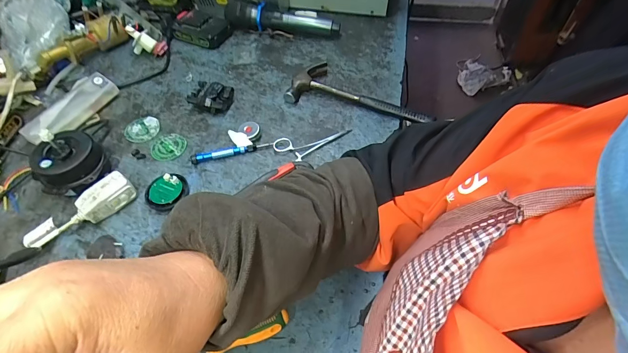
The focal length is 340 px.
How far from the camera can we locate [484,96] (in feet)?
5.937

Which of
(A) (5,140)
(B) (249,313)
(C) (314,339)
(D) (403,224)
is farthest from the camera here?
(A) (5,140)

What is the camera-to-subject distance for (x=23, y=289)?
0.159m

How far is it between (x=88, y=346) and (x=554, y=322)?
0.714 ft

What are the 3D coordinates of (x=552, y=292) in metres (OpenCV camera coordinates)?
(0.119, 0.058, 0.173)

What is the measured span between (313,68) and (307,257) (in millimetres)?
466

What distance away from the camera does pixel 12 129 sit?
55.8cm

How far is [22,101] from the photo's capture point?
60.2 centimetres

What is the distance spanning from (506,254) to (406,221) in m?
0.138

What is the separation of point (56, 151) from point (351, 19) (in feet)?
2.148

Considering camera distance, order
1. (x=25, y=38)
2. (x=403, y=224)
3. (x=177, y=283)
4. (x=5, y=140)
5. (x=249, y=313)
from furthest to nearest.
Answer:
(x=25, y=38) > (x=5, y=140) > (x=403, y=224) > (x=249, y=313) > (x=177, y=283)

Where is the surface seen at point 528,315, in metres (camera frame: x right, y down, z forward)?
(0.110, 0.072, 0.178)

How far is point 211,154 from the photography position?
51.3 centimetres

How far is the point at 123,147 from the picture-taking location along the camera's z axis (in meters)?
0.550

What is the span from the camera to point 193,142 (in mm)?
550

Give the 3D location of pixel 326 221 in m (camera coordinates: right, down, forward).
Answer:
(0.011, 0.037, 0.289)

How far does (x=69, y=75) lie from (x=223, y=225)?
24.96 inches

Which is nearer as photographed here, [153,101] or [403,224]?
[403,224]

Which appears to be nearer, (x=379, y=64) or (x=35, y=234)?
(x=35, y=234)

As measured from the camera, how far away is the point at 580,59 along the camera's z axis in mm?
244

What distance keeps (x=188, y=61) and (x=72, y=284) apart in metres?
0.611

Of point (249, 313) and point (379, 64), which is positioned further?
point (379, 64)

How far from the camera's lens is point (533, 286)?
181 millimetres
